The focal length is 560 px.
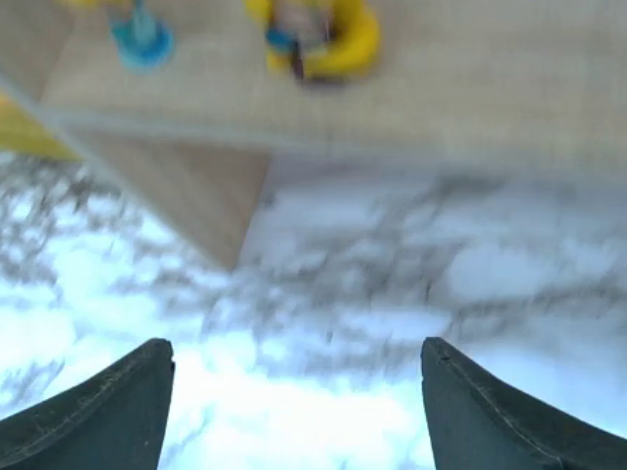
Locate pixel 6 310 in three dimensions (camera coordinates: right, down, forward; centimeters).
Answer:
(-26.8, 6.6, 48.1)

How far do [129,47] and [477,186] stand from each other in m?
0.266

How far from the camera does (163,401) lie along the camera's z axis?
135 millimetres

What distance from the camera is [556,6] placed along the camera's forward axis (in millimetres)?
192

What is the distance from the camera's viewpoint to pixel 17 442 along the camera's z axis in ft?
0.261

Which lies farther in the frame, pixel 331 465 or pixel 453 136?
pixel 331 465

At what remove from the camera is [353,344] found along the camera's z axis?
1.257 feet

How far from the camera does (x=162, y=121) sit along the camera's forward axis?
0.225 meters

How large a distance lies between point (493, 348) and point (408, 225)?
0.107 metres

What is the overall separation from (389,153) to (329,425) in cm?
23.1

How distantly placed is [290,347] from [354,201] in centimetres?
12.1

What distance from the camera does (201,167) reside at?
37.3cm

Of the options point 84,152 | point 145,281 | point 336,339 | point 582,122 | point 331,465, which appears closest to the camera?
point 582,122

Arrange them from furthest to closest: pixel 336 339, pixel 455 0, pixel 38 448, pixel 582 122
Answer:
pixel 336 339, pixel 455 0, pixel 582 122, pixel 38 448

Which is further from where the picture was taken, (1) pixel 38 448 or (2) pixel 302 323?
(2) pixel 302 323

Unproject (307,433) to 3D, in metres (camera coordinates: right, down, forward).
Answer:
(-0.004, 0.134, 0.367)

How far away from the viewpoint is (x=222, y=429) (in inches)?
15.10

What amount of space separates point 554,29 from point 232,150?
26.0 centimetres

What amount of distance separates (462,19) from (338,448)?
269 millimetres

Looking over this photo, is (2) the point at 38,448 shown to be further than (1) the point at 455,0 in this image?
No

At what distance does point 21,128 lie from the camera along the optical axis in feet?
1.501

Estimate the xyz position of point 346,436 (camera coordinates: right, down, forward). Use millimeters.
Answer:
(22, 134, 359)

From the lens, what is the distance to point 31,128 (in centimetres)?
45.0
